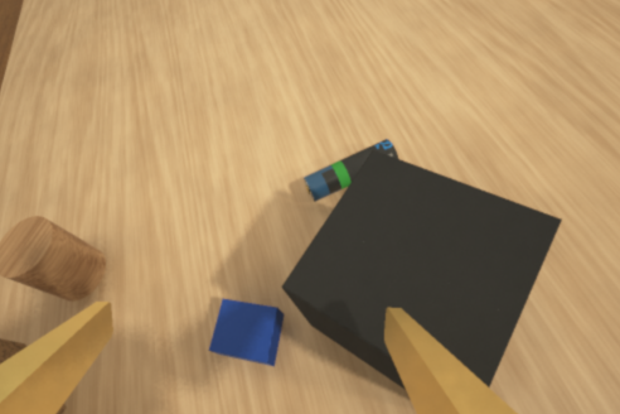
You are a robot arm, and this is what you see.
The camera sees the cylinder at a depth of 26 centimetres.
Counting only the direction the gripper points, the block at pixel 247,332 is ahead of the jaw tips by 9 centimetres.
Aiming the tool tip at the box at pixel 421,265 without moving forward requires 7 centimetres to the right and 1 centimetre up.
